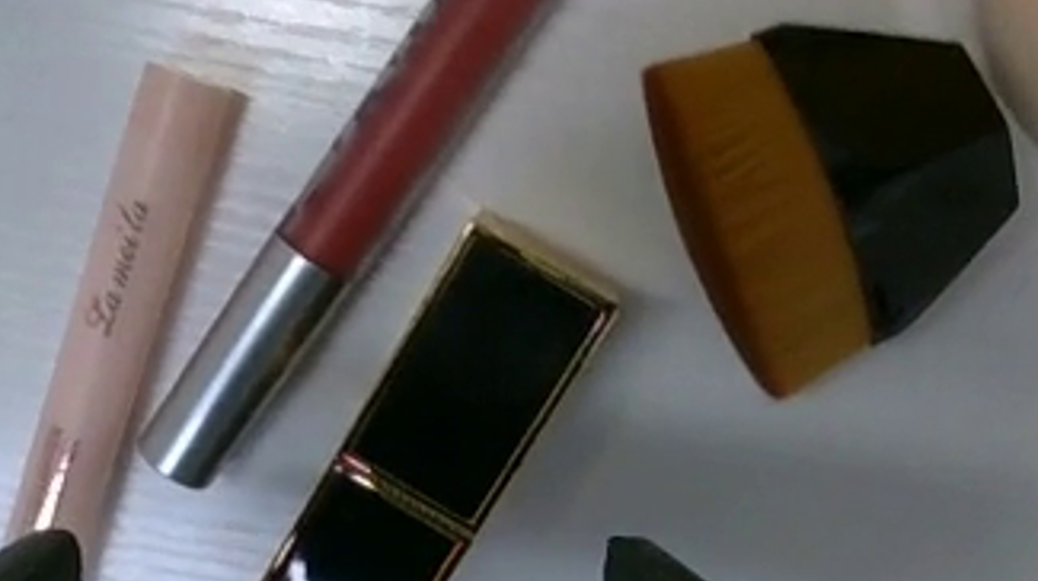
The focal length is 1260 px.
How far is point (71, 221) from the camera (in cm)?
19.1
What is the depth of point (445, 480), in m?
0.185
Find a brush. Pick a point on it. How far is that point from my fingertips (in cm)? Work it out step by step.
Where the fingertips would meet: pixel (336, 567), depth ~ 14.9 cm
Brush: pixel (838, 161), depth ~ 15.1 cm
Ahead = object depth - fingertip depth = 15.1 - 14.9 = 0.2 cm
Right of the fingertips ~ 6.0 cm
Down from the fingertips ~ -4.9 cm
Distance = sqrt(ahead**2 + right**2 + down**2) = sqrt(0.2**2 + 6.0**2 + (-4.9)**2) = 7.7 cm
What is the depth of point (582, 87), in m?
0.175
